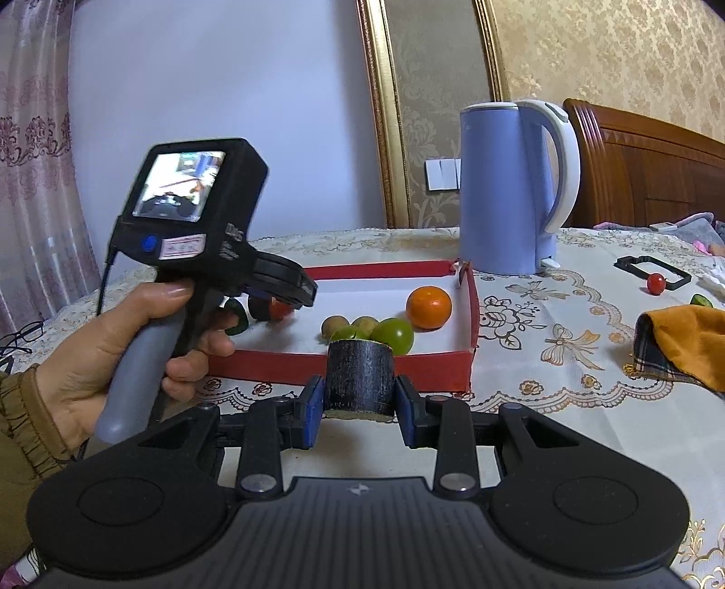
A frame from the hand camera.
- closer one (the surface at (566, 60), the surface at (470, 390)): surface at (470, 390)
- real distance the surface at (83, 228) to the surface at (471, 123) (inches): 58.0
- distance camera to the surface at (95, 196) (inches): 40.6
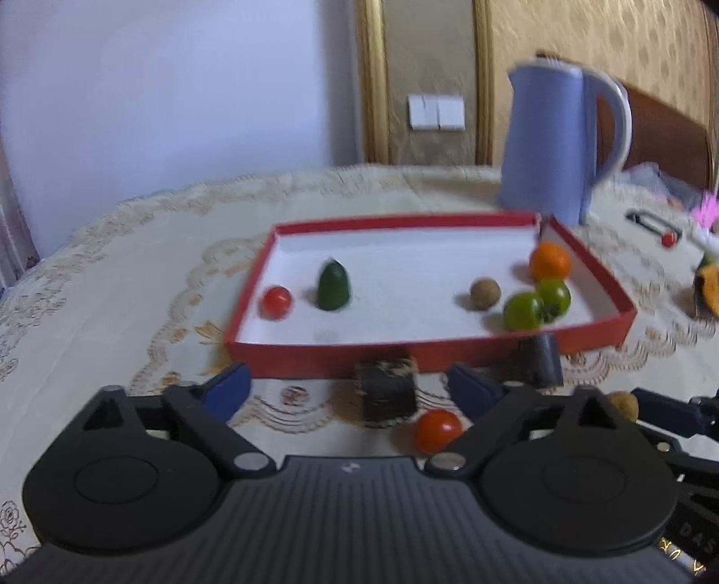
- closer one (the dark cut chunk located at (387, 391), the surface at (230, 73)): dark cut chunk located at (387, 391)
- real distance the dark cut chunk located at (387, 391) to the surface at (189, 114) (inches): 37.3
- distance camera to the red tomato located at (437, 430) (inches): 6.3
